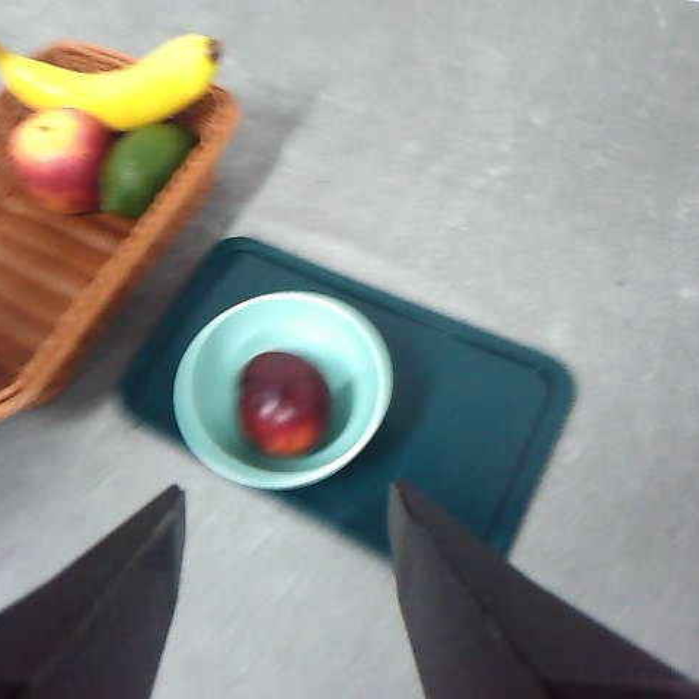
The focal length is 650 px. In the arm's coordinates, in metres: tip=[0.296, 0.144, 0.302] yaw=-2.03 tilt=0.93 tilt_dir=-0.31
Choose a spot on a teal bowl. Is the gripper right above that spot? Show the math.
Teal bowl: at (211, 382)
Where the gripper would land: (377, 664)
Offset right in the picture ≈ -0.089 m
Offset up in the picture ≈ 0.152 m
Picture right, in the arm's axes = (cos(yaw), sin(yaw)) = (cos(-2.03), sin(-2.03)) = (-0.443, -0.896)
Picture up, in the arm's axes = (-sin(yaw), cos(yaw)) = (0.896, -0.443)
Move = offset right × picture right + offset up × picture up = -0.089 × (-0.443, -0.896) + 0.152 × (0.896, -0.443) = (0.176, 0.012) m
Target = tip + move = (0.296, 0.144) + (0.176, 0.012) = (0.472, 0.156) m
Distance to move = √(0.176² + 0.012²) = 0.176 m
Lined up (within 0.02 m)? 0.176 ≥ 0.02, so no
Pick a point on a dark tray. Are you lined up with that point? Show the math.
Dark tray: at (471, 401)
Where the gripper would land: (377, 664)
Offset right in the picture ≈ 0.069 m
Offset up in the picture ≈ 0.147 m
Picture right, in the arm's axes = (cos(yaw), sin(yaw)) = (cos(-2.03), sin(-2.03)) = (-0.443, -0.896)
Picture up, in the arm's axes = (-sin(yaw), cos(yaw)) = (0.896, -0.443)
Move = offset right × picture right + offset up × picture up = 0.069 × (-0.443, -0.896) + 0.147 × (0.896, -0.443) = (0.101, -0.127) m
Target = tip + move = (0.296, 0.144) + (0.101, -0.127) = (0.397, 0.017) m
Distance to move = √(0.101² + (-0.127)²) = 0.162 m
Lined up (within 0.02 m)? 0.162 ≥ 0.02, so no
